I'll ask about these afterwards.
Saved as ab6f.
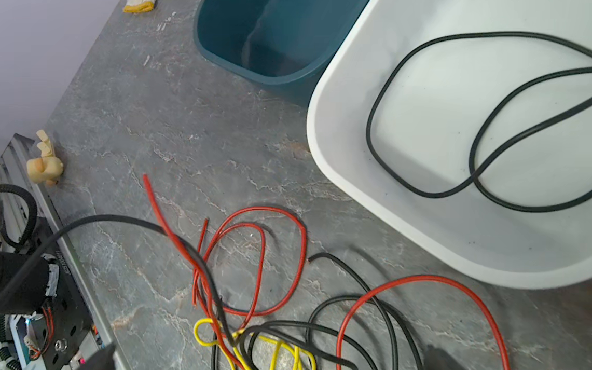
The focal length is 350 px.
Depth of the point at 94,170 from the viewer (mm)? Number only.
436
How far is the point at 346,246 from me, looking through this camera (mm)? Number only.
257
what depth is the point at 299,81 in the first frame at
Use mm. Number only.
234
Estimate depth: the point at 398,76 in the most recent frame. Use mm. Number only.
267
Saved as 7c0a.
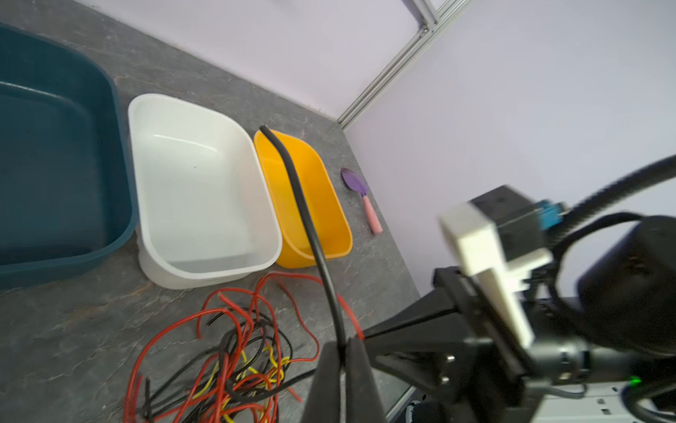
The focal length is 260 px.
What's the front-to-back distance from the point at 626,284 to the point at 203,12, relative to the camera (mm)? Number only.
362
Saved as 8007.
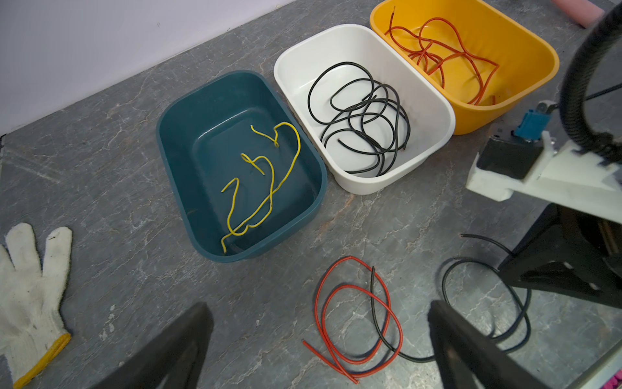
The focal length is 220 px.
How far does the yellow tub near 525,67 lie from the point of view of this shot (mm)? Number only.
311
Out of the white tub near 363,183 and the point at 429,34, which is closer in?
white tub near 363,183
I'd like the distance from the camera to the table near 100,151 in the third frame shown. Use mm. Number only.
379
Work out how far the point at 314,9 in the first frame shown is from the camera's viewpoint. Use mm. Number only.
328
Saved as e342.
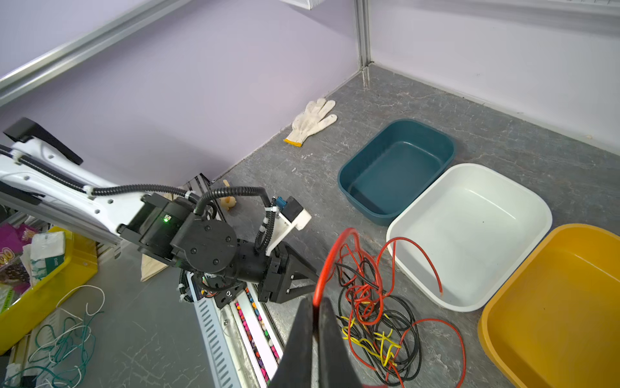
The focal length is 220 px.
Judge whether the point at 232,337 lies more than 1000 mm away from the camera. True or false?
false
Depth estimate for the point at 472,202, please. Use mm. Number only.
440
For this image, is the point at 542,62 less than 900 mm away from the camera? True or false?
true
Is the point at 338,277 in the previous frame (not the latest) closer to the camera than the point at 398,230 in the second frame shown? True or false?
true
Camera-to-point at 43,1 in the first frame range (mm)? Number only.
498
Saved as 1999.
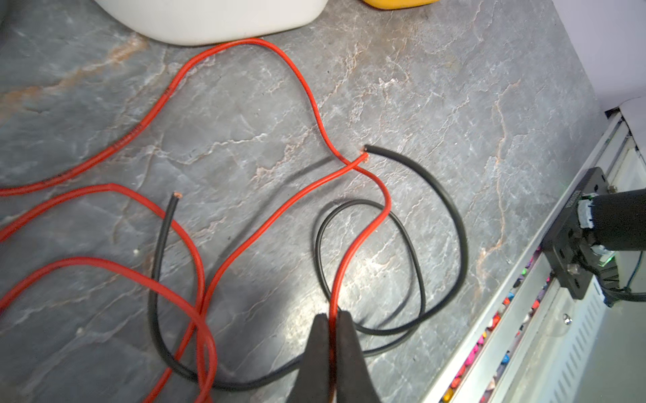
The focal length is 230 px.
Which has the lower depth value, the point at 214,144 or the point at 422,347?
point at 214,144
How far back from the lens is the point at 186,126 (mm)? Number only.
125
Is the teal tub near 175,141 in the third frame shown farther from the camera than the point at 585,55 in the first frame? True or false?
true
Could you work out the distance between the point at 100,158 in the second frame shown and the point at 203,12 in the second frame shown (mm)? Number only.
376
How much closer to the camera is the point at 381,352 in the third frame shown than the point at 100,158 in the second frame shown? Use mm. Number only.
74
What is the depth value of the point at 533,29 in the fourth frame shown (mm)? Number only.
446
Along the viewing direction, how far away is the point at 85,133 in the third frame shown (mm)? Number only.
400
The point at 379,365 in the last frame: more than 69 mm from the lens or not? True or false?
true
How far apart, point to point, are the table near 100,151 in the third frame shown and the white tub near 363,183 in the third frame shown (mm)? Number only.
451
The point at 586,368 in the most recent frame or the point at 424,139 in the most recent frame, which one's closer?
point at 424,139 in the most recent frame
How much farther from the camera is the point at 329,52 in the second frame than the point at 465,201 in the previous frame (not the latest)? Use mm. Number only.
266
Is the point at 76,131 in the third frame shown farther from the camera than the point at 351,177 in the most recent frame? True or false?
true
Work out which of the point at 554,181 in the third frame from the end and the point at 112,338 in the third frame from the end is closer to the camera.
point at 554,181 in the third frame from the end
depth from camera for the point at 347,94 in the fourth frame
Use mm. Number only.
752
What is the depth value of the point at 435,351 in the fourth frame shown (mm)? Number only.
339
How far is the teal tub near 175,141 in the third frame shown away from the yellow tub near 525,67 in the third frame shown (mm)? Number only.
513
